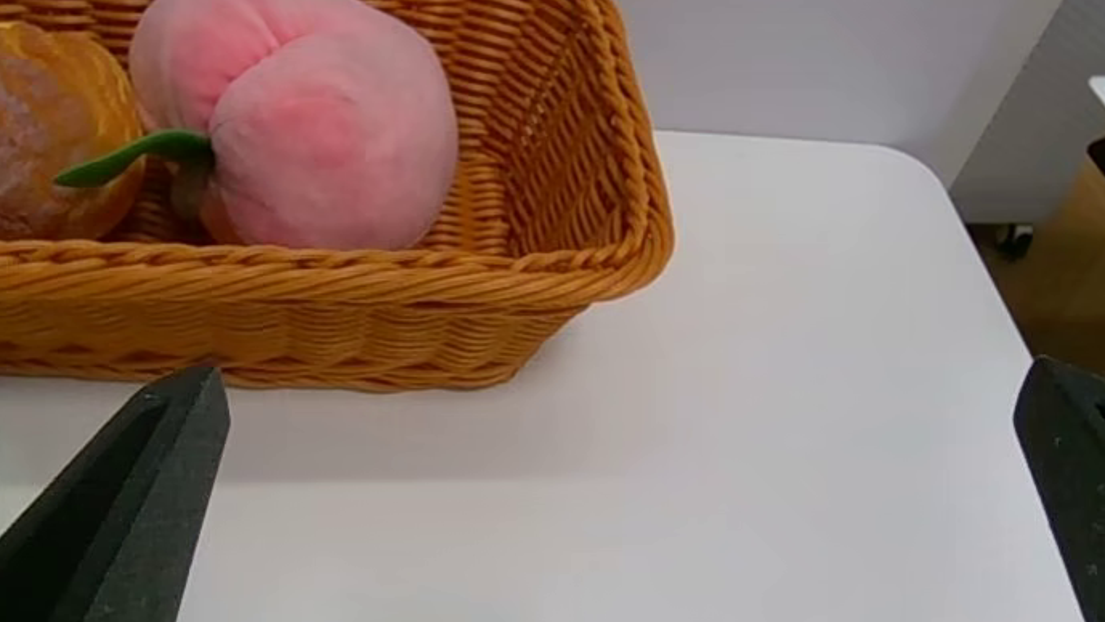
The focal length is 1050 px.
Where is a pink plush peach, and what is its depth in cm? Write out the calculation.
Position in the image: (281, 68)
Endpoints: (134, 39), (446, 192)
Size in pixels = √((446 - 134)² + (192 - 39)²) = 347 px
True size ≈ 11.5 cm
Distance = focal length × true size / size in pixels = 1050 × 11.5 / 347 = 34.8 cm
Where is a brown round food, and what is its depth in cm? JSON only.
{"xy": [16, 96], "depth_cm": 32.9}
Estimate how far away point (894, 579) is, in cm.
37.1
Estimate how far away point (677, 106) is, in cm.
50.6
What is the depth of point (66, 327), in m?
0.333
